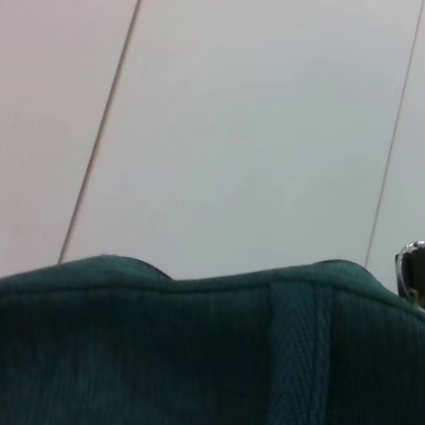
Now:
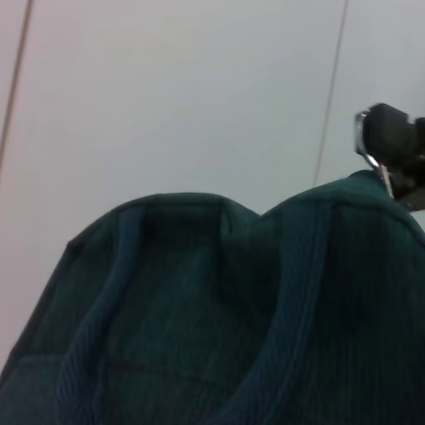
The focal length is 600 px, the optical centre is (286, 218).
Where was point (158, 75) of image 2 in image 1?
[209, 180]
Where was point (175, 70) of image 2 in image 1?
[225, 176]
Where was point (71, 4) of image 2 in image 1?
[138, 116]
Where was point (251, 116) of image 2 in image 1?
[294, 221]
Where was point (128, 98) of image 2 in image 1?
[180, 199]
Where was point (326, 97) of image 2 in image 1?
[369, 207]
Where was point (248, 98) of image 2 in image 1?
[292, 204]
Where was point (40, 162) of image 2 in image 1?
[92, 254]
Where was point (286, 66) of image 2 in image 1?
[330, 177]
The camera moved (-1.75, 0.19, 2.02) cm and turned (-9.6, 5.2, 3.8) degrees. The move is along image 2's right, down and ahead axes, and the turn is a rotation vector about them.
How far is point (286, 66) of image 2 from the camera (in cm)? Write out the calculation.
Match in image 1: (330, 177)
Lens distortion: small
With the camera's turn undone = (330, 177) rotated by (9.6, -5.2, -3.8) degrees = (270, 73)
Shift in x = 270 - 286 = -16 px
Pixels from centre = 270 - 286 = -16 px
Depth = (focal length * move right - pixels from centre * move ahead) / shift = (600 * (-1.75) - (-16) * 2.02) / (-16) = (-1050 - (-32.32)) / (-16) = -1017.68 / (-16) = 63.6 cm
